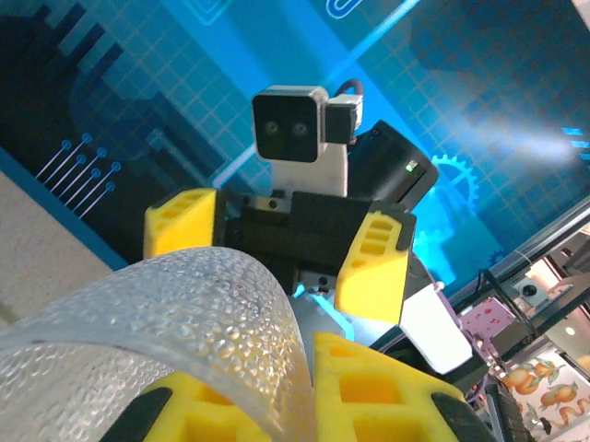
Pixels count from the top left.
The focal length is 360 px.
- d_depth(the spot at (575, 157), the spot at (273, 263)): 448 mm.
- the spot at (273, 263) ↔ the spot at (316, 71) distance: 507 mm.
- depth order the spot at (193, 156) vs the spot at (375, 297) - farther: The spot at (193, 156).
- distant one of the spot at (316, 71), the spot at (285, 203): The spot at (316, 71).
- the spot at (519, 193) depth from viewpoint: 703 mm.
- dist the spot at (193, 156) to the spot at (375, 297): 602 mm.
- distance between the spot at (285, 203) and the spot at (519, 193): 649 mm.
